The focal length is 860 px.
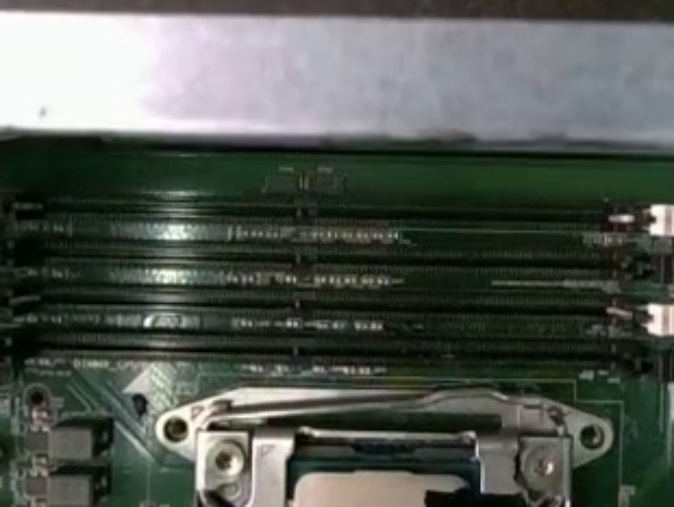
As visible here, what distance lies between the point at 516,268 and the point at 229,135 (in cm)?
15.1

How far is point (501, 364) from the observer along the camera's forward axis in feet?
0.634

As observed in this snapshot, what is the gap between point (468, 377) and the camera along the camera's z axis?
7.67 inches

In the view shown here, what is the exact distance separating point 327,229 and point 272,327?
0.025 m

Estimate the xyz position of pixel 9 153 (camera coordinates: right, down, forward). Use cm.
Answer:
(-7.4, -2.3, 20.1)

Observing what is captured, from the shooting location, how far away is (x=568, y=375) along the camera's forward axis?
0.193m

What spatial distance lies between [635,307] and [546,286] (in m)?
0.020

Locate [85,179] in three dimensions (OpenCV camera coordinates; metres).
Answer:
(-0.056, -0.017, 0.200)

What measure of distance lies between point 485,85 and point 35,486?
0.186 meters

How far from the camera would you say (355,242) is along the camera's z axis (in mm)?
195

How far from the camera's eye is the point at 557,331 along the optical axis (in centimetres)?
19.1

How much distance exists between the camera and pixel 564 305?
0.624 feet

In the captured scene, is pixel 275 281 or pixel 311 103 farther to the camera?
pixel 275 281

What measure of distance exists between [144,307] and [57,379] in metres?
0.026

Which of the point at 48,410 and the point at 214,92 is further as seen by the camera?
the point at 48,410

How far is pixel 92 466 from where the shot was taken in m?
0.202

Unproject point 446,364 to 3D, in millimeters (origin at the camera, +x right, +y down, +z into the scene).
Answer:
(25, 25, 194)

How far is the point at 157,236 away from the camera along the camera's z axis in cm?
19.9

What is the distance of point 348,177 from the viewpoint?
19.5 cm

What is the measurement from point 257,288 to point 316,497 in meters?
0.047

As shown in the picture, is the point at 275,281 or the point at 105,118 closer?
the point at 105,118
